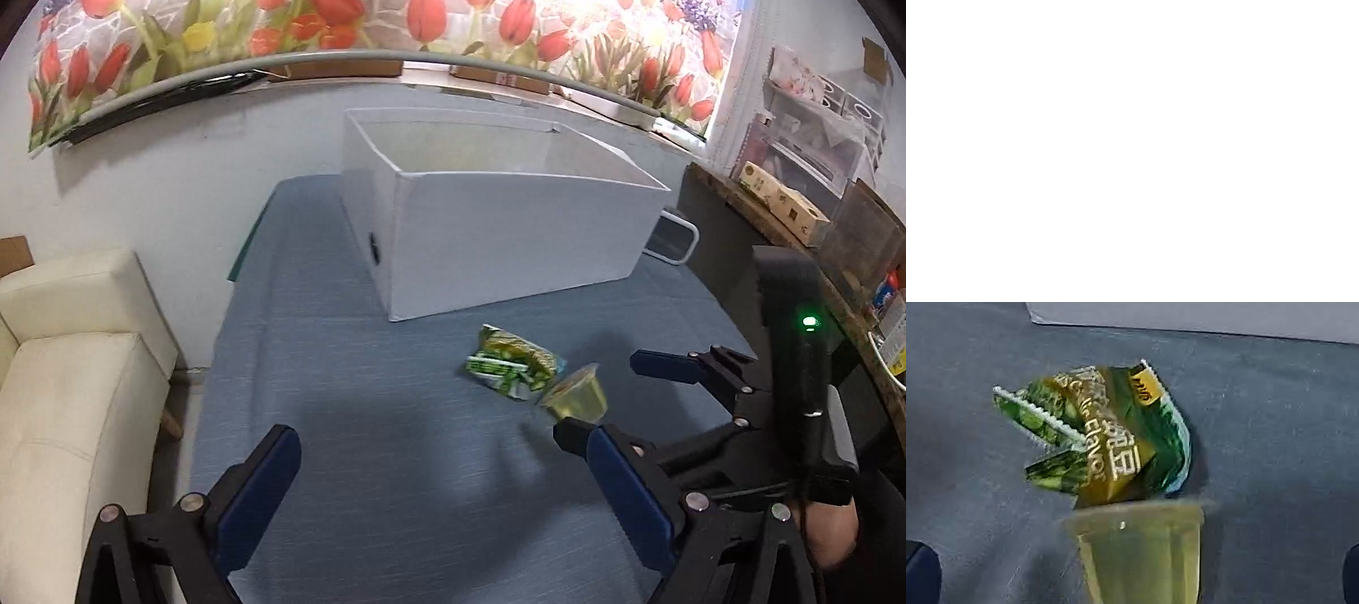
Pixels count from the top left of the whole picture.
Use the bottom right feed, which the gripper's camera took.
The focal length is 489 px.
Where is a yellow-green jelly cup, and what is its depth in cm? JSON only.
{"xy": [1143, 560], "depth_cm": 12.8}
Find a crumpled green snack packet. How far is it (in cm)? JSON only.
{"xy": [1111, 441], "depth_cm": 14.7}
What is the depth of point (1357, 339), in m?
0.194
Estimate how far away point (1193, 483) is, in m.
0.169
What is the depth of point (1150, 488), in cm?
15.2
